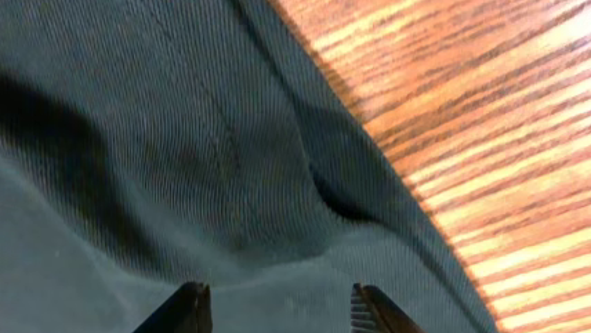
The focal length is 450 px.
Is pixel (431, 243) nearer to the point the photo was taken from than pixel (441, 108)? Return a boolean. false
Distance of pixel (40, 192) from the lens? 112 mm
Along the viewing direction, how far away is pixel (191, 271)? 125 mm
What's the depth of pixel (98, 198) in this frame? 113 mm
How far do you reckon pixel (441, 108) is from pixel (40, 192)? 99 mm
Between pixel (65, 221) and pixel (112, 13), which is at greater depth? pixel (65, 221)
